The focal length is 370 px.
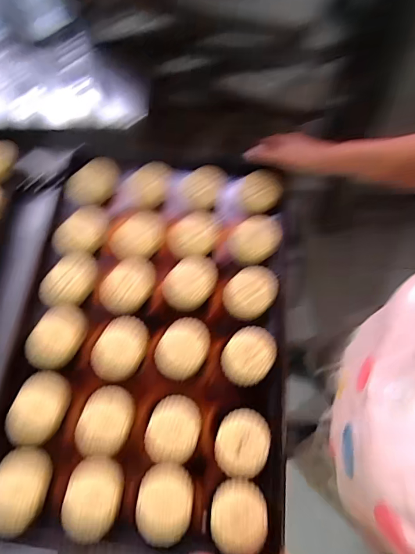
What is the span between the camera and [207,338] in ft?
1.73

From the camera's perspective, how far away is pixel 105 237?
602 mm

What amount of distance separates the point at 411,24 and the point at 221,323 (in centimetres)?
84.9

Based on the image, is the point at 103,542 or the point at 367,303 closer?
the point at 103,542

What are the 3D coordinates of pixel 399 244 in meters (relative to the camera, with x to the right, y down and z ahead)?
(0.789, -0.133, 1.538)

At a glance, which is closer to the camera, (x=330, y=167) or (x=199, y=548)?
(x=199, y=548)

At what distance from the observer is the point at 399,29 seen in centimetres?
87.3

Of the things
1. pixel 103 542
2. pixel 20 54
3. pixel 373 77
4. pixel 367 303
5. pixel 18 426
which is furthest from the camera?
pixel 367 303

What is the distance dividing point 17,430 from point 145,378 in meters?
0.18

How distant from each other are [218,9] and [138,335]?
68.5 cm

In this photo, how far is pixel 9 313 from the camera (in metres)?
0.60

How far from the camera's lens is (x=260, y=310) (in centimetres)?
55.0

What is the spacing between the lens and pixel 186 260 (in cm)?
57.5

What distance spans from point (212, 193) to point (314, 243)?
3.418 feet

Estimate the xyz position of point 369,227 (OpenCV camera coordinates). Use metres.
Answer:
(0.674, -0.205, 1.552)

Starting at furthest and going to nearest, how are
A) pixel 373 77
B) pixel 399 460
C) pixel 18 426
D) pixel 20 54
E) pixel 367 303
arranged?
pixel 367 303 → pixel 373 77 → pixel 20 54 → pixel 18 426 → pixel 399 460

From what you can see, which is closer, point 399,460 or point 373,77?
point 399,460

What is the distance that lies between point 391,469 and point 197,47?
864mm

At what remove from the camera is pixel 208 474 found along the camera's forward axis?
0.49 meters

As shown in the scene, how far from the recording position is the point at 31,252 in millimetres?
630

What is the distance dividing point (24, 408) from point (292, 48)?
891 millimetres

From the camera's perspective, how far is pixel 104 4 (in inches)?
29.02

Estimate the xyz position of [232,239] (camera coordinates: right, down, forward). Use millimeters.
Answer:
(40, -61, 601)
